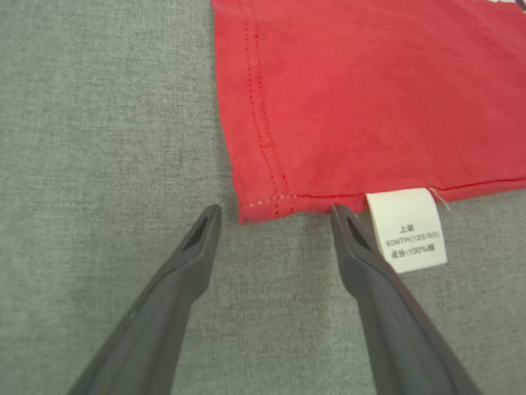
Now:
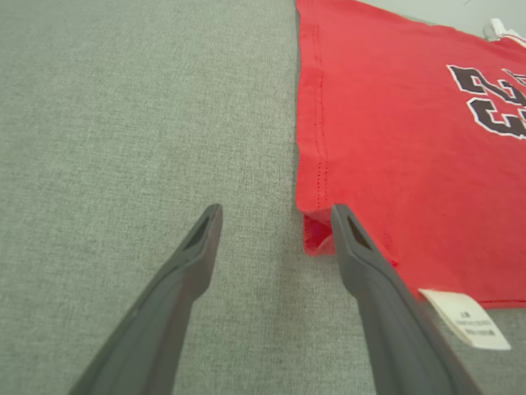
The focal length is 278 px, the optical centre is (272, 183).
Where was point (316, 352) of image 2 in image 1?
hidden
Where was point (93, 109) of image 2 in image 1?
out of view
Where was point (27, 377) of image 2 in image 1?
out of view
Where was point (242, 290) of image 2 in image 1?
[48, 297]
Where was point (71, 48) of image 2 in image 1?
out of view
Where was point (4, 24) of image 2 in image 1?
out of view
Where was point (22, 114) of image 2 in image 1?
out of view
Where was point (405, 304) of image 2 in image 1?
on the gripper
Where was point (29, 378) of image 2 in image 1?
out of view
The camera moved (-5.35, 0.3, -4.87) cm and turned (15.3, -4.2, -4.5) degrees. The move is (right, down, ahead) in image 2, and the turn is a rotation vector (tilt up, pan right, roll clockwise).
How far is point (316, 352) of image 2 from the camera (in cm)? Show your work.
Match in image 1: hidden, so can't triangulate
Depth ≈ 11.9 cm
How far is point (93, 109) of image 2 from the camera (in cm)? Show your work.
Match in image 1: out of view, so can't triangulate
Depth ≈ 15.9 cm
